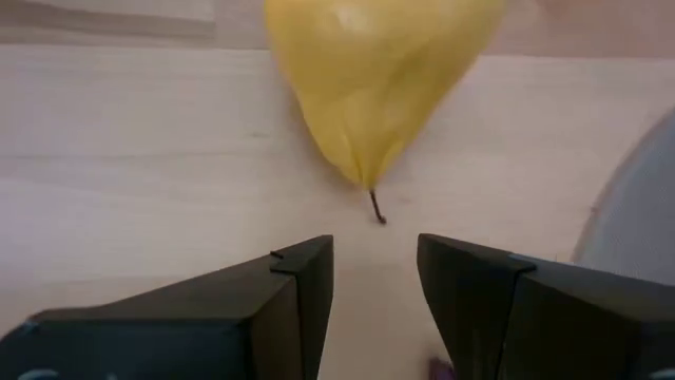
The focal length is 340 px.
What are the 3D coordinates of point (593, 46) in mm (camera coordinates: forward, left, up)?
(164, -123, 71)

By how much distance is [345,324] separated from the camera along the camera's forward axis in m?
0.138

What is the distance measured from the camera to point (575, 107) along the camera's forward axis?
160mm

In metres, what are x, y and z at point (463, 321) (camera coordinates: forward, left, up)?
(0.079, -0.029, -0.030)

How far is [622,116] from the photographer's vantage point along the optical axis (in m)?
0.164

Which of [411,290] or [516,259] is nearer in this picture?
[516,259]

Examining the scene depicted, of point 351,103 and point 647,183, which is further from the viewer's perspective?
point 647,183

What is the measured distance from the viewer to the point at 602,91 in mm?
163

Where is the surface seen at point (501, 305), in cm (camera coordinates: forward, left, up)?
(6.4, -3.1, -2.1)

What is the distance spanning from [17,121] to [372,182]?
0.440ft

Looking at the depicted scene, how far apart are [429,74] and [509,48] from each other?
85 mm

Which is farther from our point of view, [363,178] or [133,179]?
[133,179]

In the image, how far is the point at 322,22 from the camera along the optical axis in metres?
0.091

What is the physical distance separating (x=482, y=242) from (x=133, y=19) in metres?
0.172

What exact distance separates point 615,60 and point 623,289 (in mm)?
166

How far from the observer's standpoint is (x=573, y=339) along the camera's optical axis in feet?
0.159

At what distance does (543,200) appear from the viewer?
0.508 ft

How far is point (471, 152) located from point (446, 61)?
0.062 m

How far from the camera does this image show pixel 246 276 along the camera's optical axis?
0.061m

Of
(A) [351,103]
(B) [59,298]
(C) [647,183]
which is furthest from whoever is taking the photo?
(C) [647,183]

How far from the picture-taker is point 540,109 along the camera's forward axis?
0.158 meters

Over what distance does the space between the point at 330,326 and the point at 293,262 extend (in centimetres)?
7.8

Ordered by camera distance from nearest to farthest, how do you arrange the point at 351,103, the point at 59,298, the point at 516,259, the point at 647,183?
the point at 516,259, the point at 351,103, the point at 59,298, the point at 647,183
